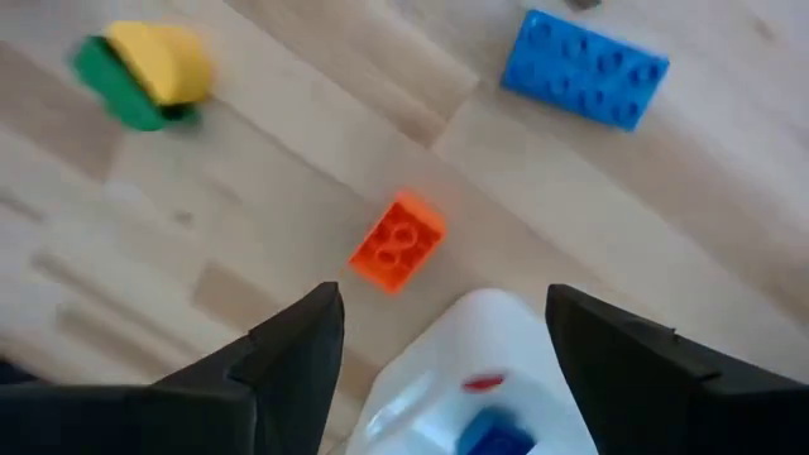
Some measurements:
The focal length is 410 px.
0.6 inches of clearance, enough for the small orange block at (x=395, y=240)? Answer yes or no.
No.

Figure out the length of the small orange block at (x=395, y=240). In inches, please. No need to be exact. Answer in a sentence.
I make the small orange block at (x=395, y=240) about 2 inches.

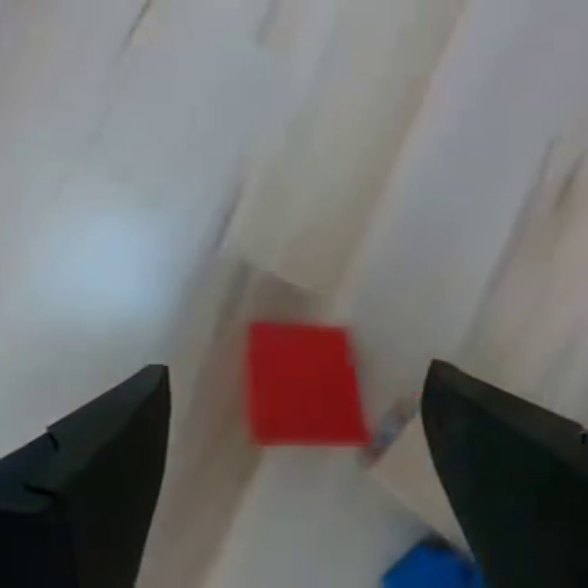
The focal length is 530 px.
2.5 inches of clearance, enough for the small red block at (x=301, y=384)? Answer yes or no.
Yes.

